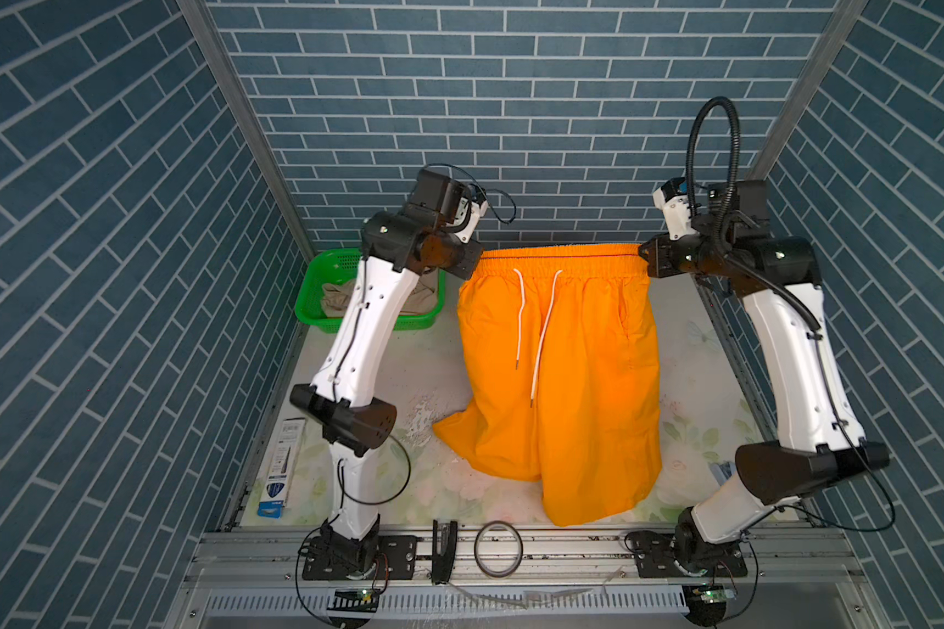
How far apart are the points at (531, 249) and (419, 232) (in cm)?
30.0
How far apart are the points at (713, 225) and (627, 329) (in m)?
0.266
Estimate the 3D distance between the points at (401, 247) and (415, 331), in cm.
63.5
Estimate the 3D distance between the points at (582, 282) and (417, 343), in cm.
51.8
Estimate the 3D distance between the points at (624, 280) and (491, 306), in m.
0.247
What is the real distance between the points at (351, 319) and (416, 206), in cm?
17.7
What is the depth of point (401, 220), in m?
0.506
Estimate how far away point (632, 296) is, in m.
0.725
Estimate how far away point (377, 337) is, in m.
0.509
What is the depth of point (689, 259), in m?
0.591
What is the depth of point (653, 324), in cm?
77.2
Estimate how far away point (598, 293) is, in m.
0.763
